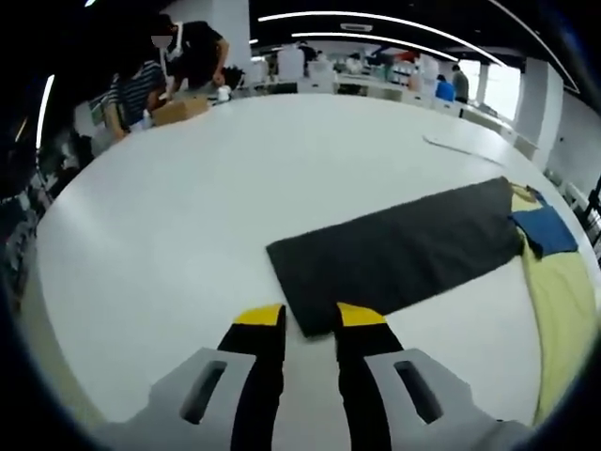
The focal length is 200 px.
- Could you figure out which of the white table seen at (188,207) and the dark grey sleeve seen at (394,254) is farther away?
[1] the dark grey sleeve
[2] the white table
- 2
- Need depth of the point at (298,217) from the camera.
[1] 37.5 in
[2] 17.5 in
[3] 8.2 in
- 3
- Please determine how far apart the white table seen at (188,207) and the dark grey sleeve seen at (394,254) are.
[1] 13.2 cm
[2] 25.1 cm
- 2
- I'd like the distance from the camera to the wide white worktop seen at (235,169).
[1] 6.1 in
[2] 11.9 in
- 2
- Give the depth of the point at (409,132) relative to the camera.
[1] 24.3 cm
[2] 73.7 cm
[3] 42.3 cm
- 3
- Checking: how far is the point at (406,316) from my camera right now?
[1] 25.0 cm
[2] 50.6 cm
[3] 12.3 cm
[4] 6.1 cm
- 3
